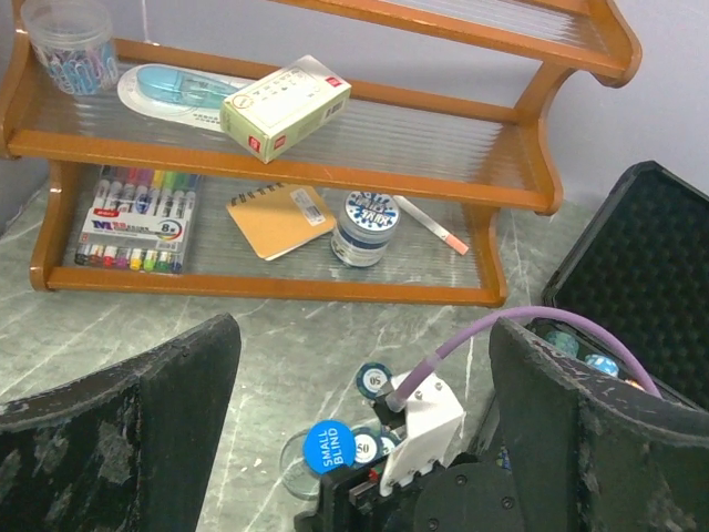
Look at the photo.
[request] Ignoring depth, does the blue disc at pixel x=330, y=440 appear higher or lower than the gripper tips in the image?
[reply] lower
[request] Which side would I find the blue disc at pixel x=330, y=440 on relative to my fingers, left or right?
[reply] left
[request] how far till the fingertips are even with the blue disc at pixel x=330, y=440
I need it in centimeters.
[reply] 7.6 centimeters
